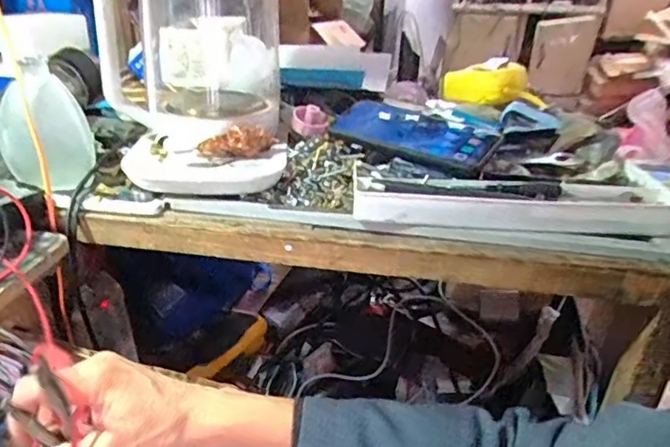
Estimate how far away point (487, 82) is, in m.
0.65
